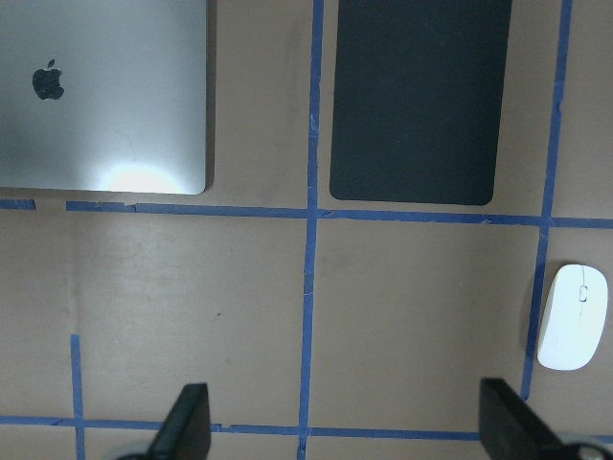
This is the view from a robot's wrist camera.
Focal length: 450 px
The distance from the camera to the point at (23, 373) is 47.9 centimetres.
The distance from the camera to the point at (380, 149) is 44.1 centimetres.
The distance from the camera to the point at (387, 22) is 42.3 centimetres.
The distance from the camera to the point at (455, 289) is 46.6 centimetres.
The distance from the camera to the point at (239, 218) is 45.4 centimetres.
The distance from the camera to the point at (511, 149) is 44.3 centimetres.
